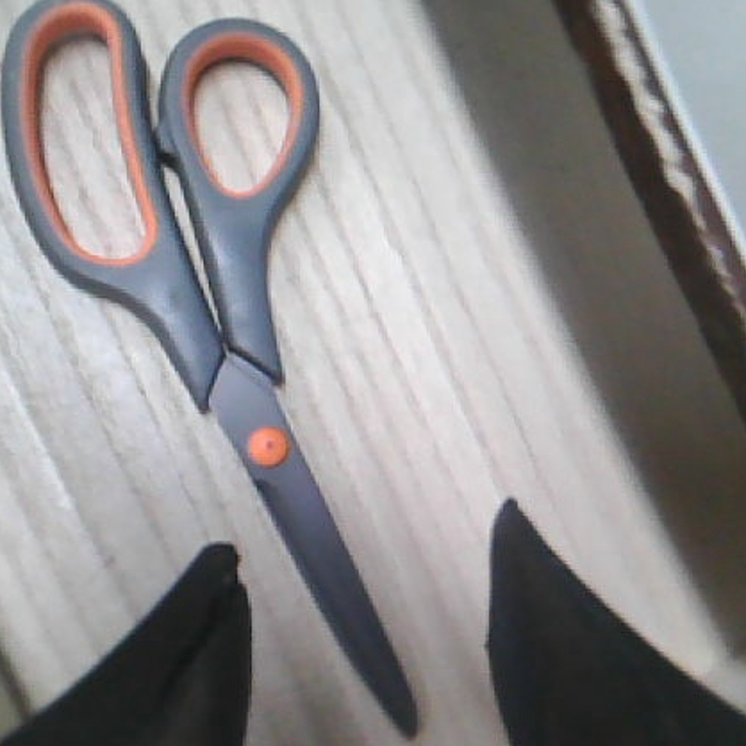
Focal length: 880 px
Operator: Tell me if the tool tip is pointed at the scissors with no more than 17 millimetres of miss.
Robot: Nope.
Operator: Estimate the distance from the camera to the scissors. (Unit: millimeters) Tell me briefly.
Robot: About 214 millimetres.
